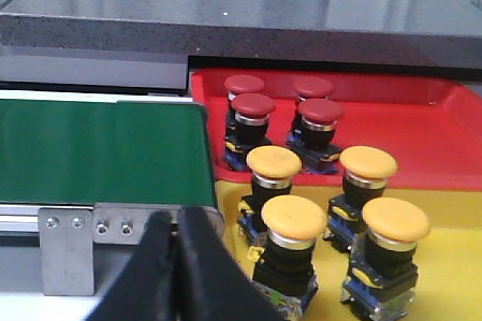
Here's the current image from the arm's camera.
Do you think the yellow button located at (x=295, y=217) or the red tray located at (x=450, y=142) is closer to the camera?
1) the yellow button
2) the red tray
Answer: 1
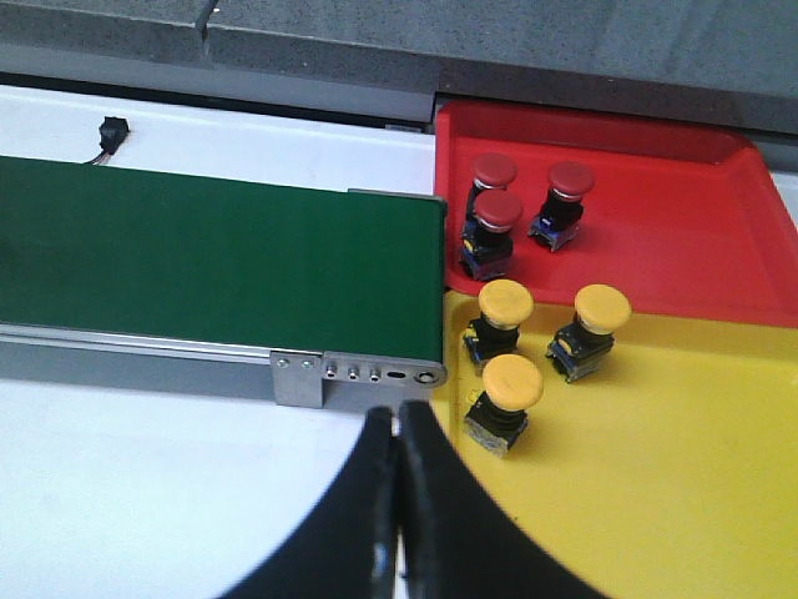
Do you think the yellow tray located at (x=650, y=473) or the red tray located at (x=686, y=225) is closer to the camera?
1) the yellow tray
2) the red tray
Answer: 1
